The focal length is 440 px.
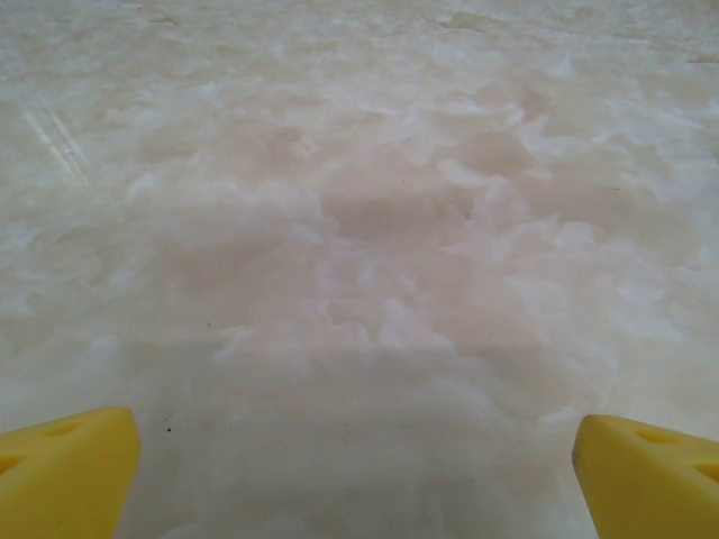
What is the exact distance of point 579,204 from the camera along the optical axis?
8.08 inches

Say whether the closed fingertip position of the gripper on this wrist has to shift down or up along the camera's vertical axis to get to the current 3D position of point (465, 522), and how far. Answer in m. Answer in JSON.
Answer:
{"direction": "down", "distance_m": 0.040}

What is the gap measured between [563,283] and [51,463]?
0.176 m

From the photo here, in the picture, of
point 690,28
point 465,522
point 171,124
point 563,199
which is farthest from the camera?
point 690,28

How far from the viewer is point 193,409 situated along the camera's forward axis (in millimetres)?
151

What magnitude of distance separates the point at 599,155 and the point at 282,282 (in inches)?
6.87

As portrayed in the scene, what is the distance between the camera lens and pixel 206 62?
282 millimetres

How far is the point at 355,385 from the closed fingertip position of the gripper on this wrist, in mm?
62

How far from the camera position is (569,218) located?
20.1 centimetres

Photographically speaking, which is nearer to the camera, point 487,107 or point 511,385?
point 511,385

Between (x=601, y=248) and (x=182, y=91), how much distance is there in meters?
0.243

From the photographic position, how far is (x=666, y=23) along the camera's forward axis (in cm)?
30.8

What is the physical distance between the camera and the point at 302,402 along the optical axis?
0.152 meters

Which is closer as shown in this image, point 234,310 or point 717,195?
point 234,310

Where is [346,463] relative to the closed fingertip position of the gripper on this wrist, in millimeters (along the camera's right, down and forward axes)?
(-3, 26, 46)

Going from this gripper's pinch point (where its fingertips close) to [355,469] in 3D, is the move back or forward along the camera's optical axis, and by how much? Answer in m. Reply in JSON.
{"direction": "forward", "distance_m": 0.045}

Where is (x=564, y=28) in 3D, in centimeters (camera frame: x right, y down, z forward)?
(14.8, -17.1, 30.5)

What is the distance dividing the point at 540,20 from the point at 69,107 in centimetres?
31.6

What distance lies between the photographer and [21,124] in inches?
9.71

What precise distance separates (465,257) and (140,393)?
0.136 metres

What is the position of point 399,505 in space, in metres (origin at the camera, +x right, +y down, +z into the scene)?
(0.014, 0.070, 0.133)

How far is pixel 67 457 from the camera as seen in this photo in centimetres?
7.3

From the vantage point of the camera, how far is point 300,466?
0.140m

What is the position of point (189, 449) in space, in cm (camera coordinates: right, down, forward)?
(-5.3, 5.7, 14.3)

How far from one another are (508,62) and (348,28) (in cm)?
11.2

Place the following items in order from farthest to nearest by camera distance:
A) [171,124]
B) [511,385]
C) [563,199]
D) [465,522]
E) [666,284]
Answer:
[171,124] > [563,199] > [666,284] > [511,385] > [465,522]

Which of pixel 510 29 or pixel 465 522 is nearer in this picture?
pixel 465 522
